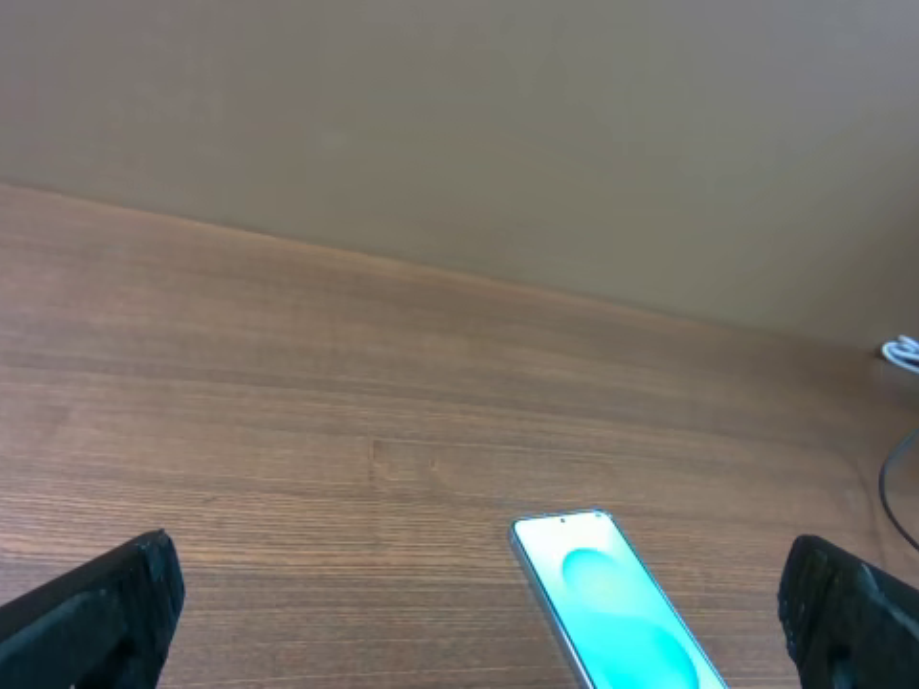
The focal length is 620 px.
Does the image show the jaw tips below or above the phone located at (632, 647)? In the image, the jaw tips are above the phone located at (632, 647).
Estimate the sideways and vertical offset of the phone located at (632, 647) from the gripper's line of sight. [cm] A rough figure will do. Move 7 centimetres right and 19 centimetres down to align with the phone.
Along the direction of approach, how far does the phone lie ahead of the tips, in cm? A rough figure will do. 13 centimetres.
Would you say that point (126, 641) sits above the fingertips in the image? No.
